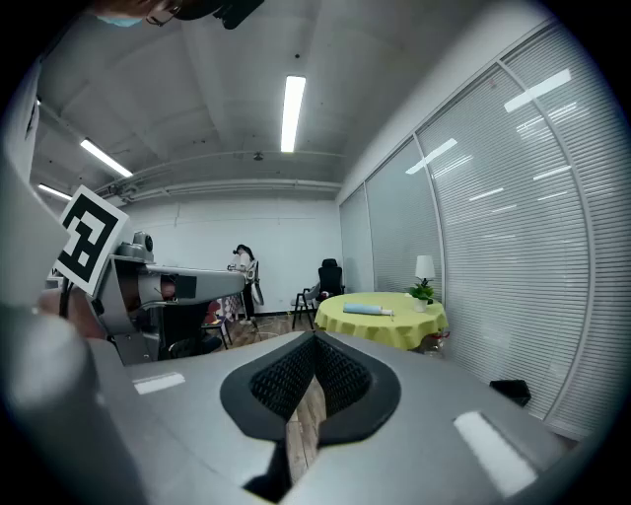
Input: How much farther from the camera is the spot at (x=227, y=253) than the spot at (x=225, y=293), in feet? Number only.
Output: 9.3
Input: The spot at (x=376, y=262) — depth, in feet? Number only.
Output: 6.7
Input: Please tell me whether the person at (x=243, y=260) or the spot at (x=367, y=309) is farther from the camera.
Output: person
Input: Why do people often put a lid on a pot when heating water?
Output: A lid traps heat, so the water boils sooner.
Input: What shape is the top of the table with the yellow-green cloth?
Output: Round
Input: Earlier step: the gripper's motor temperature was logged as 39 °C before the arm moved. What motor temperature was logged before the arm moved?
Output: 39 °C
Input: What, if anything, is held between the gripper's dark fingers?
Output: Nothing
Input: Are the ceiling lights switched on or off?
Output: The ceiling lights are switched on.
